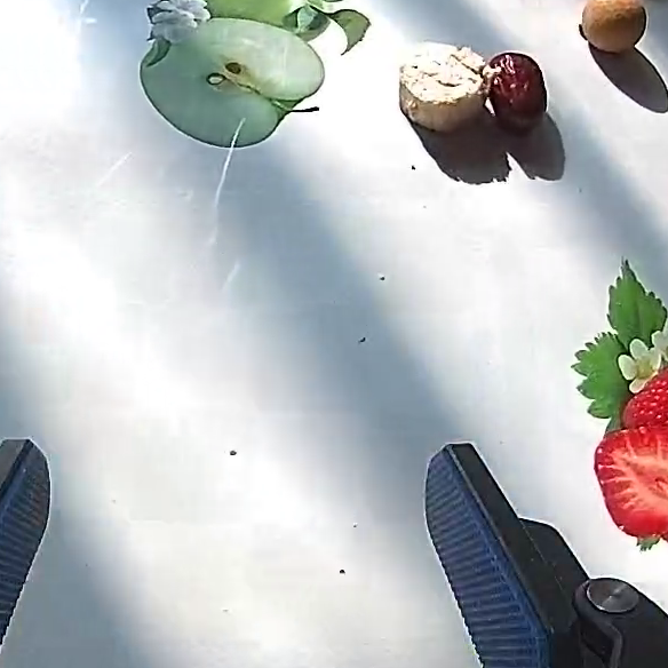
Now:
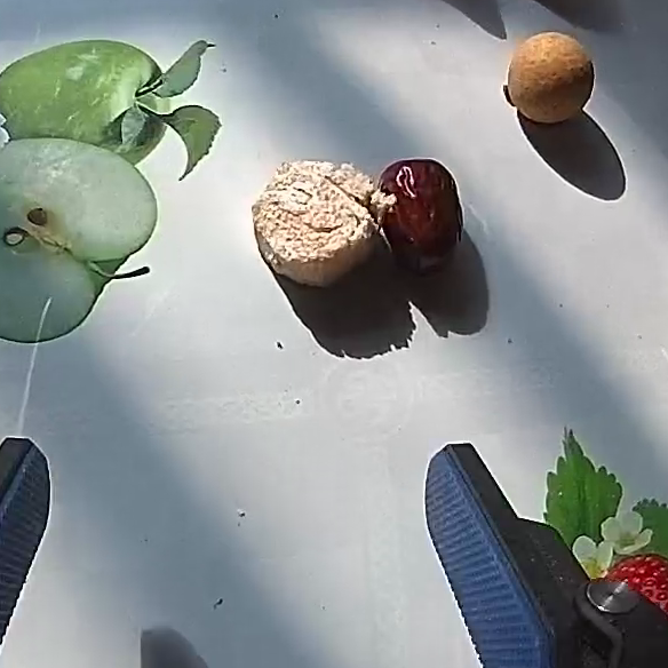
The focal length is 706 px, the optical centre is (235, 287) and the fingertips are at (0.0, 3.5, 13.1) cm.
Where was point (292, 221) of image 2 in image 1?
[426, 78]
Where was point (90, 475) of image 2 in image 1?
[271, 239]
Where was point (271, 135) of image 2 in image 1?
[408, 34]
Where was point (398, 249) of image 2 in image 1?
[500, 113]
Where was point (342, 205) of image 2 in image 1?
[463, 72]
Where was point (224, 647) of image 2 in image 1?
[364, 378]
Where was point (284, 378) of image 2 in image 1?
[415, 189]
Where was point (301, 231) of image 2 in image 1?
[433, 85]
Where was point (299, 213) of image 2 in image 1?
[431, 74]
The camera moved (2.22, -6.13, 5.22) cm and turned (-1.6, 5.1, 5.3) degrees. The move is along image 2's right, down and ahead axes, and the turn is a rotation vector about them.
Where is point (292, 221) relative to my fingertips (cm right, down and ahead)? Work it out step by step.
Match in image 1: (426, 78)
Lens distortion: too large to triangulate
Depth ≈ 16.1 cm
Right of the camera = (x - centre x) * depth / focal length = (292 - 235) * 16.1 / 706 = 1.3 cm
Down from the camera = (y - centre y) * depth / focal length = (221 - 287) * 16.1 / 706 = -1.5 cm
Offset = (right, down, depth) - fingertips = (1.3, -1.5, 16.1) - (0.0, 3.5, 13.1) = (1.3, -5.0, 3.0) cm
Is that point where the fingertips would close? no
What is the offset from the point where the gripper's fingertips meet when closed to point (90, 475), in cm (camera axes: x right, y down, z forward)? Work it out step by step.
Match in image 1: (271, 239)
Lens distortion: small
Without the rotation = (271, 239) rotated by (1.6, -5.1, -5.3) degrees = (203, 219)
Disparity in y = 219 - 475 = -256 px
Pixels from centre = 219 - 287 = -68 px
Depth = (focal length * move down - pixels from centre * move ahead) / disparity = (706 * (-6.13) - (-68) * 5.22) / (-256) = (-4327.78 - (-354.96)) / (-256) = -3972.82 / (-256) = 15.5 cm
Right of the camera ≈ -3.3 cm
Down from the camera ≈ 4.3 cm
Offset = (right, down, depth) - fingertips = (-3.3, 4.3, 15.5) - (0.0, 3.5, 13.1) = (-3.3, 0.8, 2.4) cm
Is that point where the fingertips would close? no
